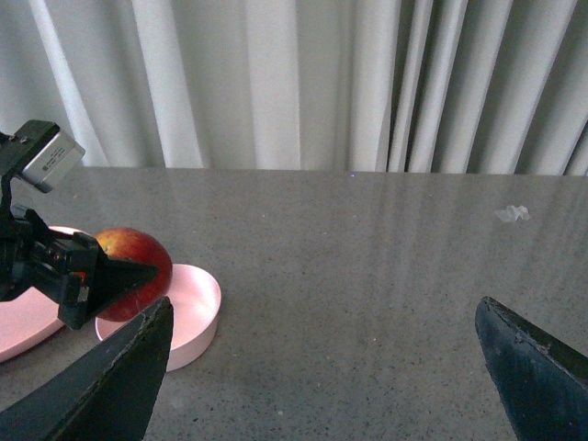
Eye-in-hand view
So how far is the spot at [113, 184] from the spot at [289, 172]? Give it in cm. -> 33.5
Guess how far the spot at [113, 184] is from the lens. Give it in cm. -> 68.4
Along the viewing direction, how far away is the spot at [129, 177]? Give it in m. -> 0.708
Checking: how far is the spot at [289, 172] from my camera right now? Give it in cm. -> 72.6
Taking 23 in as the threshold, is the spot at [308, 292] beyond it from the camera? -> No.
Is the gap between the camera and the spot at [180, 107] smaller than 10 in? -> No.
